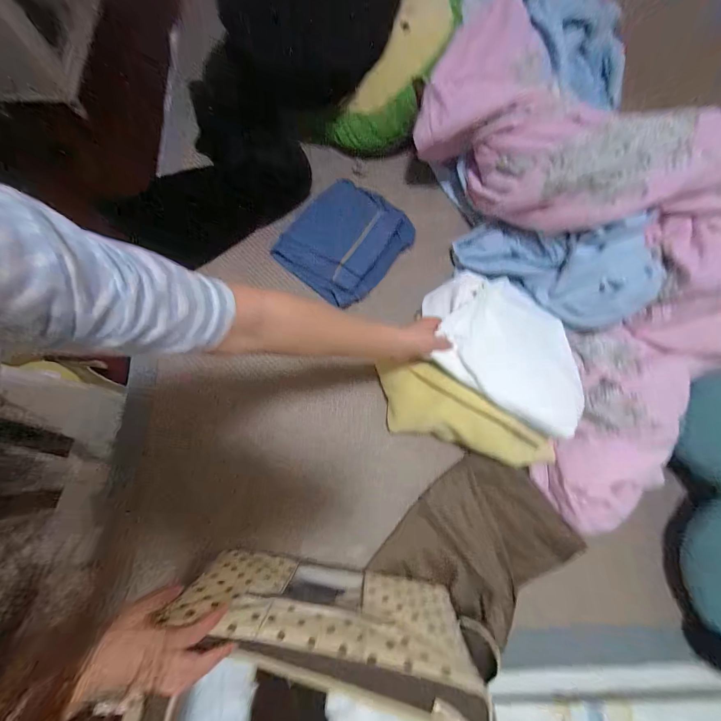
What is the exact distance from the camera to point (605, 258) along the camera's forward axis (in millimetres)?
549

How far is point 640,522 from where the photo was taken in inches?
25.55

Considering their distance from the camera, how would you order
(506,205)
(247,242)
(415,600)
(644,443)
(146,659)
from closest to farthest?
(146,659)
(415,600)
(644,443)
(506,205)
(247,242)

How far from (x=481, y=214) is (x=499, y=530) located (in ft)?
2.057

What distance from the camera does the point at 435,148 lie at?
0.718 metres

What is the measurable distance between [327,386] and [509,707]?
622mm

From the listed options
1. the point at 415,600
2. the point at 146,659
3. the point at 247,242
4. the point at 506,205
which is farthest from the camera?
the point at 247,242

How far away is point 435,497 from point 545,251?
0.520 m

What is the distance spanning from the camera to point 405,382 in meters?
0.583

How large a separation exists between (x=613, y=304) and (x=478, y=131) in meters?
0.412

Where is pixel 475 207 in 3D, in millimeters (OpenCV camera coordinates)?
(252, -336, 718)

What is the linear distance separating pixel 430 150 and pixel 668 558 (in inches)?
37.03

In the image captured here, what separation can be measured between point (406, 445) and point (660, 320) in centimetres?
52.4

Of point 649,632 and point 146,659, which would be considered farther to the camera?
point 649,632

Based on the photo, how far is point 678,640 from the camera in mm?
558

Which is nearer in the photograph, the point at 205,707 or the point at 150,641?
the point at 150,641

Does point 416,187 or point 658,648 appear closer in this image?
point 658,648

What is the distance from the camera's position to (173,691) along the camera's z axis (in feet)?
1.181

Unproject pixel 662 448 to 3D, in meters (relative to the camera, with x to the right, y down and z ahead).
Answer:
(0.487, 0.142, 0.529)

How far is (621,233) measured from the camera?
0.546m

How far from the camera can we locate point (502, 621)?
0.504m

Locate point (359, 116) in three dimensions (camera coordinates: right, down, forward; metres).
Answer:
(-0.002, -0.544, 0.732)

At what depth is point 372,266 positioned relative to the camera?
2.327 feet
